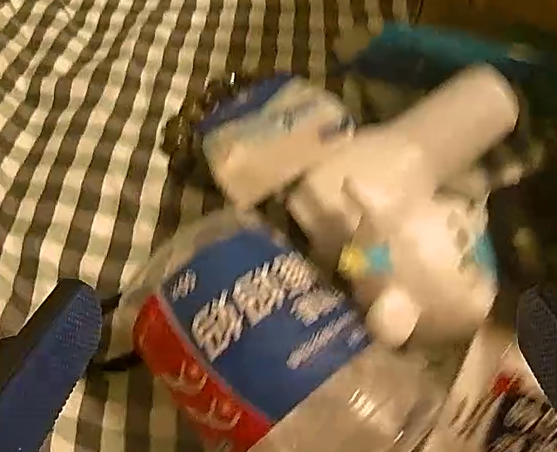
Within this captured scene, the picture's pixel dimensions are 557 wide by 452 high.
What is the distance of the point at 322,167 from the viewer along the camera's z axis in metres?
0.188

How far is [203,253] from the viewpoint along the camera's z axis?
14.2 centimetres

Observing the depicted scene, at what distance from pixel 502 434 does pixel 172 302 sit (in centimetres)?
11.7

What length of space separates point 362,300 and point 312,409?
0.038m

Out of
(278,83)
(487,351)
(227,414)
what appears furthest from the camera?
(278,83)

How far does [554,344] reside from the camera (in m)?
0.089

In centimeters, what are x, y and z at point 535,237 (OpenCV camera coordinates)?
(8.9, 0.7, 16.3)

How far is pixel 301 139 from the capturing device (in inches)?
7.16

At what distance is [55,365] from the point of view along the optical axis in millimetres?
88

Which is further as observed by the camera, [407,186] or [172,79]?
[172,79]

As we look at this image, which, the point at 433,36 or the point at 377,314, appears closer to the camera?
the point at 377,314

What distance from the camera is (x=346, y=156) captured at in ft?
0.616

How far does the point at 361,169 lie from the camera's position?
0.185 meters

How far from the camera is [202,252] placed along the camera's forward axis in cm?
14.2

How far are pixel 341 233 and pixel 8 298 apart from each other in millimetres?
129

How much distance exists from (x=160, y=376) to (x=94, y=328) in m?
0.042

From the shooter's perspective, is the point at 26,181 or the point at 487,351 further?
the point at 26,181

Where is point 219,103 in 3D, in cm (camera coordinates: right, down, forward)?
(-2.8, -5.6, 23.2)

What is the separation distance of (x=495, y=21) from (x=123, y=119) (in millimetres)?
196

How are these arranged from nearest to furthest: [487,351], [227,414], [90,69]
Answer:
[227,414]
[487,351]
[90,69]

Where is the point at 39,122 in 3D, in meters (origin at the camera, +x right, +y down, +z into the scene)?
(-0.127, -0.050, 0.245)

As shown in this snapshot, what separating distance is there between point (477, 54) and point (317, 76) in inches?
4.04

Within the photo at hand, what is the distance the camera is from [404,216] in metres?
0.157
